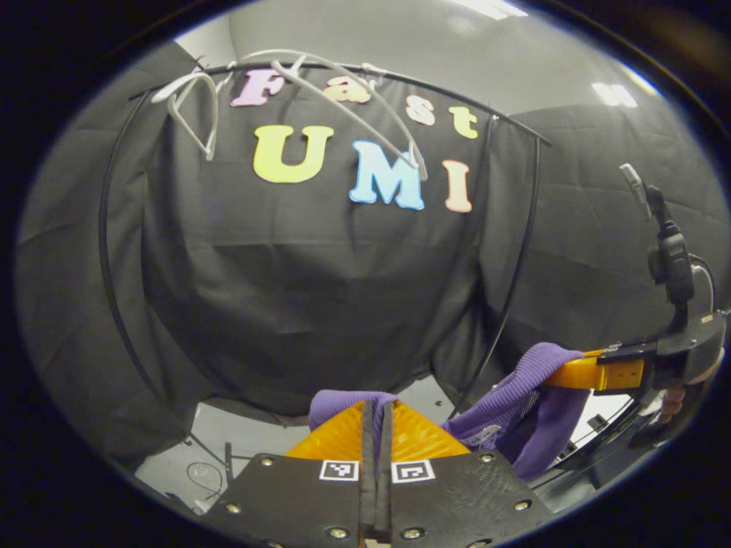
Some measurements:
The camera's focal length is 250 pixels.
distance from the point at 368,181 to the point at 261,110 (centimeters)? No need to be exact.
63 centimeters
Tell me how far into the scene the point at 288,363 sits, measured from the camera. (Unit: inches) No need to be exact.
36 inches
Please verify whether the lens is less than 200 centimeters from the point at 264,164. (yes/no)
Yes
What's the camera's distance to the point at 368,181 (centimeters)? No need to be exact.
93 centimeters
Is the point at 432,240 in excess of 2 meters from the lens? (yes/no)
No
